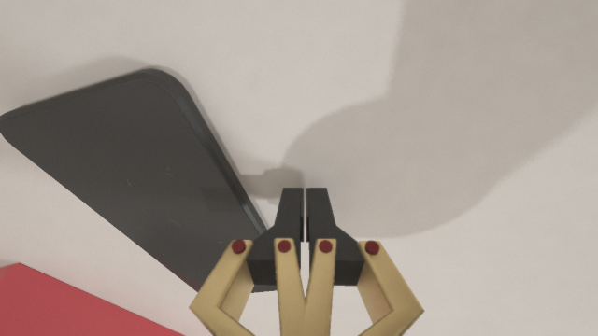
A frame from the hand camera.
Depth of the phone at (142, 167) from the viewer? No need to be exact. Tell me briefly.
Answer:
Seen from the camera, the phone at (142, 167) lies at a depth of 4 inches.
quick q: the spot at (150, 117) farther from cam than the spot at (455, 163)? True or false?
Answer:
false
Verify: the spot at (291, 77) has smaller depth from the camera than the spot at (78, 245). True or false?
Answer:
true
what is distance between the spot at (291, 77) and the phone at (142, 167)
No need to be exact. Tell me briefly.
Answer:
Taking depth into account, the spot at (291, 77) and the phone at (142, 167) are 3 inches apart.
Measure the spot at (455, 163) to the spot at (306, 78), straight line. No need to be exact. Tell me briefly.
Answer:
The 3D distance between the spot at (455, 163) and the spot at (306, 78) comes to 3 inches.
